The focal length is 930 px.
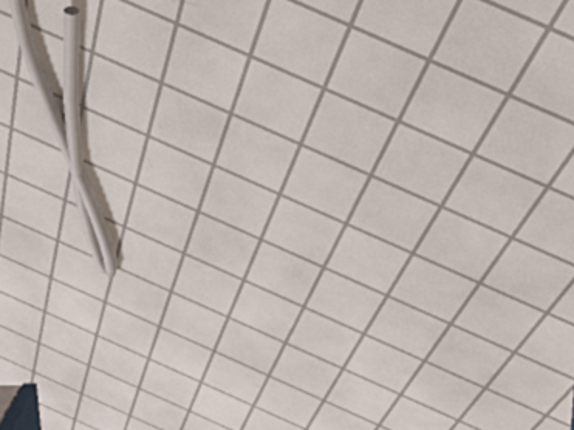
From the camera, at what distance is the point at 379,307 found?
42.8cm

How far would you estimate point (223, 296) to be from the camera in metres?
0.46

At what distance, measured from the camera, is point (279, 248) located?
422 mm

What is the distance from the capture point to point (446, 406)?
18.15 inches

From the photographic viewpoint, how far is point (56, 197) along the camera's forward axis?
1.460 feet

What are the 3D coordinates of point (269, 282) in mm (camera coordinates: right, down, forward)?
(-8, 31, 439)

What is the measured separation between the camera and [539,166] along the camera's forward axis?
1.146 feet

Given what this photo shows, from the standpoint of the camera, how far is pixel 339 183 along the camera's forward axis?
385 mm

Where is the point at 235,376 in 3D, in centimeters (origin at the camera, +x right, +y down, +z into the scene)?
(-2.7, 8.5, 49.7)

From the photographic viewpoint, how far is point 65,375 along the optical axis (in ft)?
1.79

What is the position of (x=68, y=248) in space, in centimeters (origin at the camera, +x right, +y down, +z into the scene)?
(-10.9, 1.6, 46.8)

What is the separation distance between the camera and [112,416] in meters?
0.56
